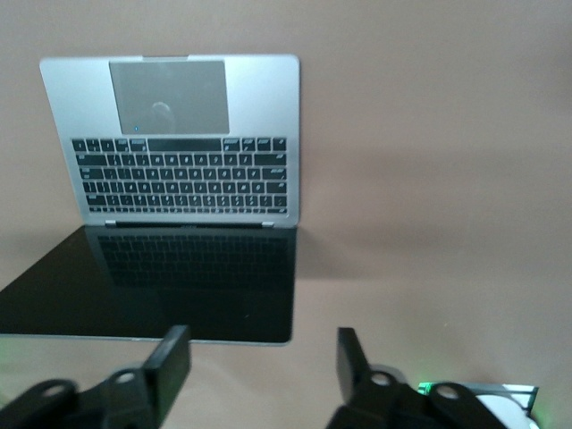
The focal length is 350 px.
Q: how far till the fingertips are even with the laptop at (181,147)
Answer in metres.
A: About 0.284 m along the axis.
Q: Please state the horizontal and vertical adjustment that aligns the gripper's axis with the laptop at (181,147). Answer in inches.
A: Shift 4.7 in to the left and 4.5 in up.
